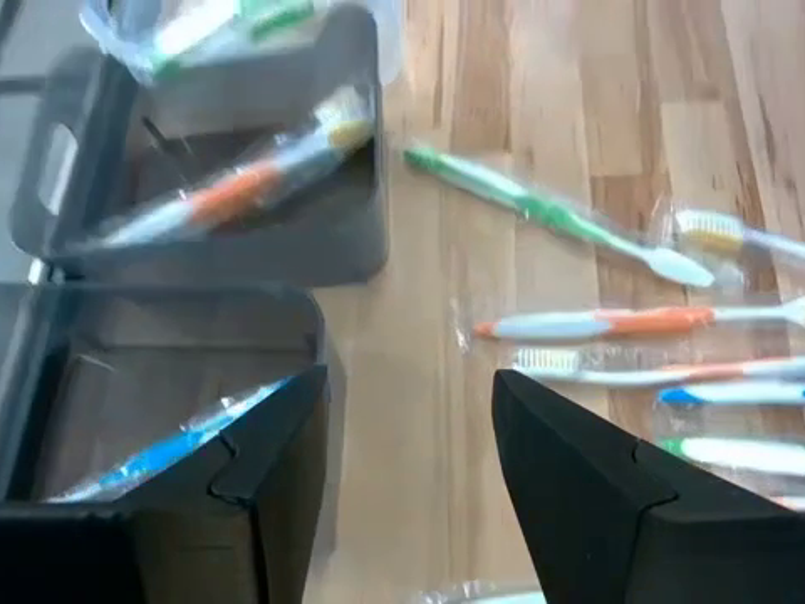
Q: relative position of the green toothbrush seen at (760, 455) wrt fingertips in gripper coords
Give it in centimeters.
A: right by 17.6 centimeters; down by 9.9 centimeters; forward by 12.1 centimeters
